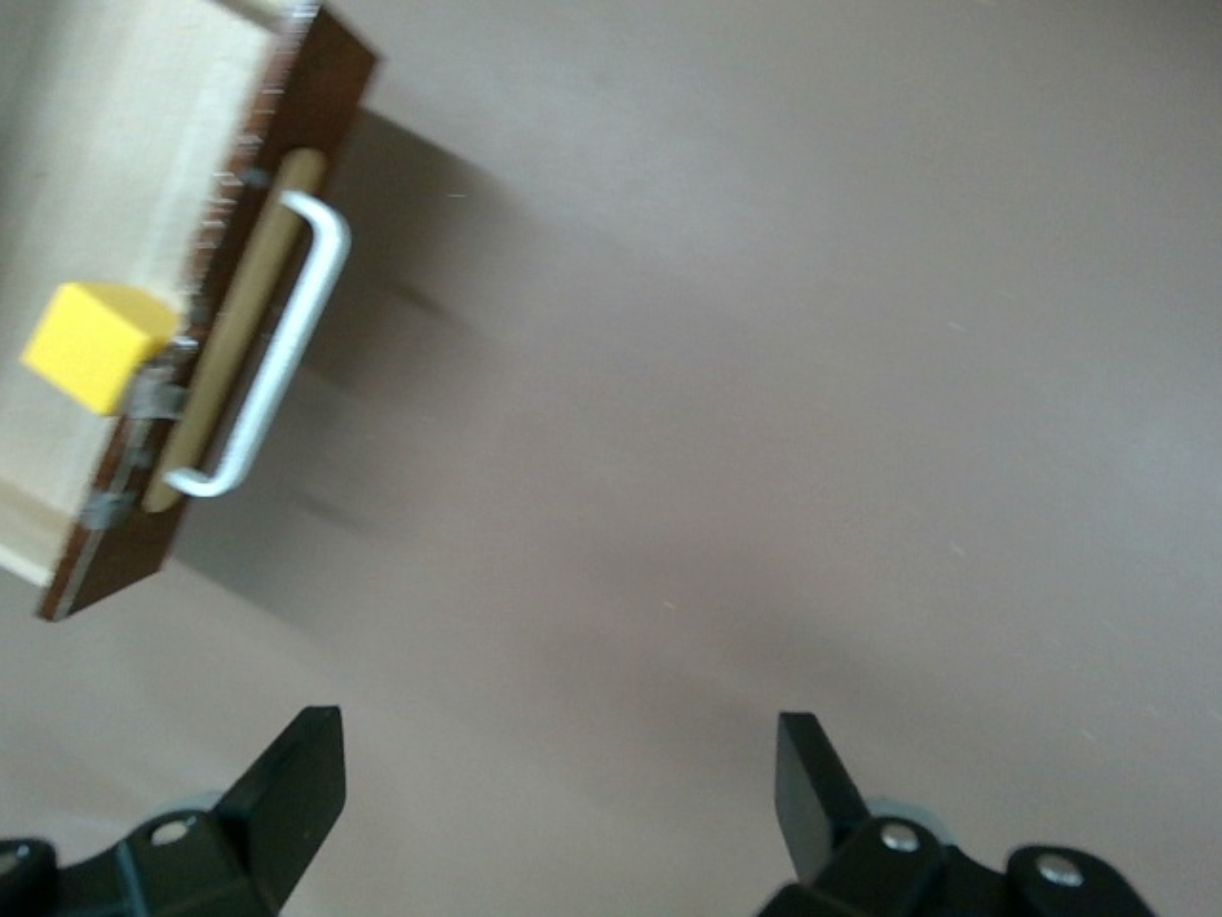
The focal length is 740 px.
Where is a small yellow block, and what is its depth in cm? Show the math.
Pixel: (100, 329)
Endpoints: (63, 389), (132, 287)
Apparent size = sqrt((132 - 63)**2 + (389 - 287)**2) = 123 px
True size ~ 6.3 cm
Depth = focal length * true size / apparent size = 740 * 6.3 / 123 = 37.9 cm
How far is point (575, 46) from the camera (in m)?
0.47
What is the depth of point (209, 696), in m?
0.58
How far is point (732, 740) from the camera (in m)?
0.53
